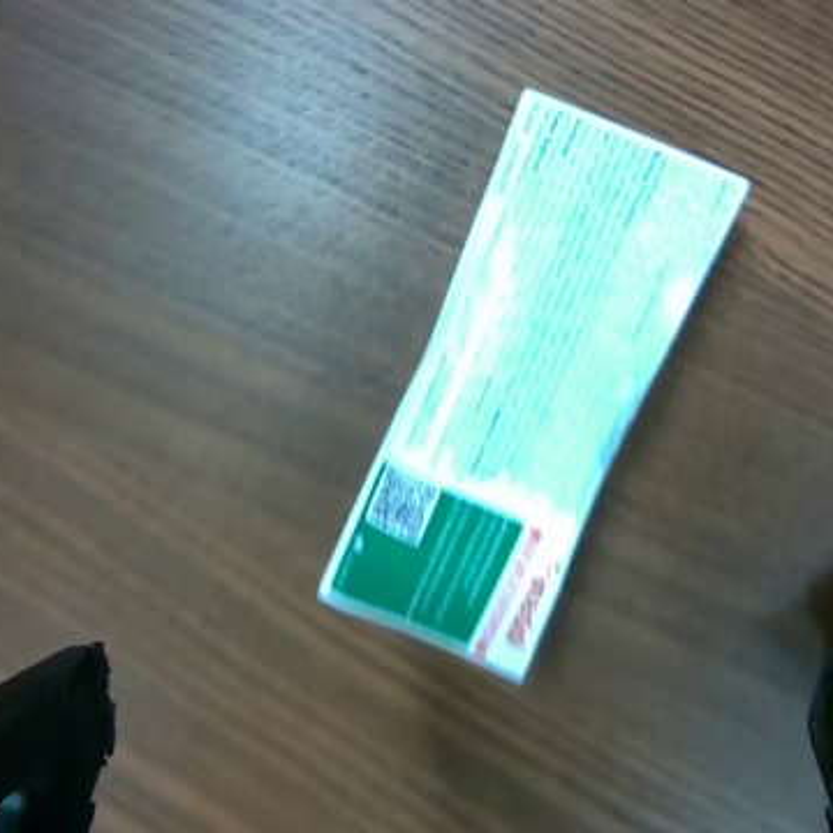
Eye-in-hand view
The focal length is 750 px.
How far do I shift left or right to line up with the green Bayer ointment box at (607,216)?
3.0 centimetres right
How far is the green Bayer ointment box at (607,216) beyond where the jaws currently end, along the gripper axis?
around 9.0 centimetres
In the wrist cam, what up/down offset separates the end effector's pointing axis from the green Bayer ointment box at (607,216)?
4.1 centimetres up
